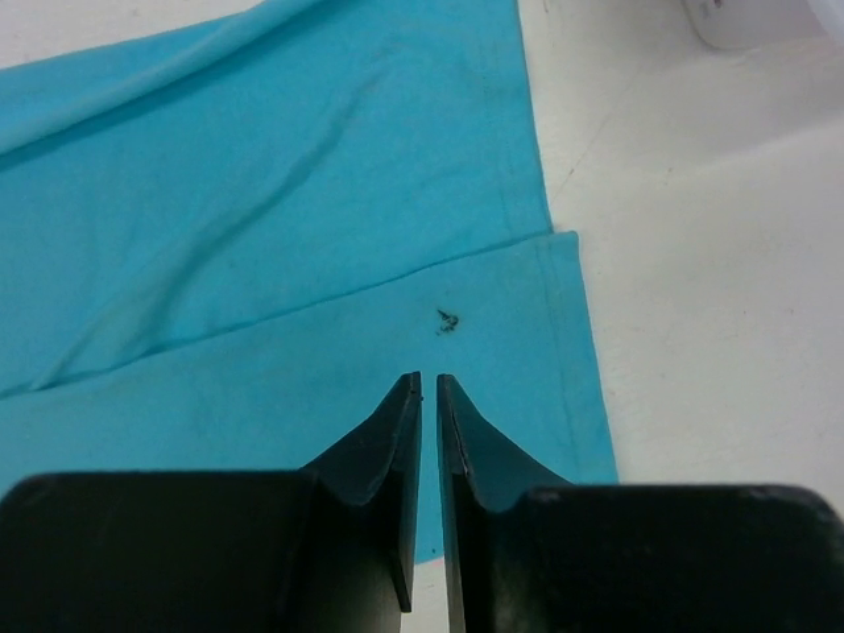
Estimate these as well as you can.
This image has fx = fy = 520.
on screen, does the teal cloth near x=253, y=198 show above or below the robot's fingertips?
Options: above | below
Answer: above
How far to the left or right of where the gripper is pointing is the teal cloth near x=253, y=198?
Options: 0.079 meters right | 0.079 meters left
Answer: 0.079 meters left
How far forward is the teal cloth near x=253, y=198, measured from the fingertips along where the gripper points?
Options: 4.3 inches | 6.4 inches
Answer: 4.3 inches
